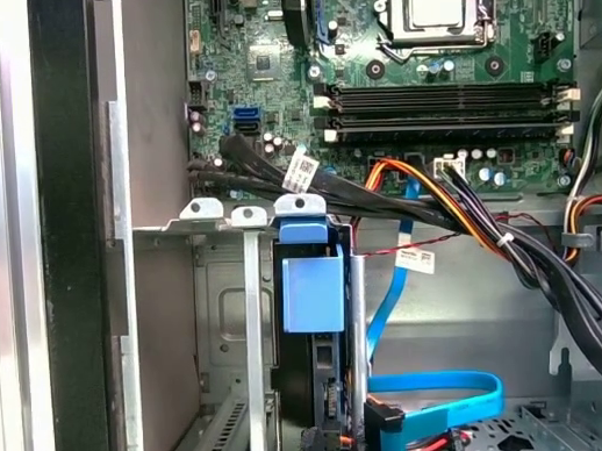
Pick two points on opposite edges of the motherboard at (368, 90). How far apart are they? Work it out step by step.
Actual span ≈ 23.4 cm
Endpoints: (188, 90), (577, 90)
Apparent span = 577 − 188 = 389 px
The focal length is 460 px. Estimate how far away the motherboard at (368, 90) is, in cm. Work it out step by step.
Depth = focal length × actual span / apparent span = 460 × 23.4 / 389 = 27.7 cm
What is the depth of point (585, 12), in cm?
28.8
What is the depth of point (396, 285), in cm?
25.3
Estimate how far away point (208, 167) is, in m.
0.26
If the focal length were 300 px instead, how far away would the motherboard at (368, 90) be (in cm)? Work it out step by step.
Depth = focal length × actual span / apparent span = 300 × 23.4 / 389 = 18.0 cm
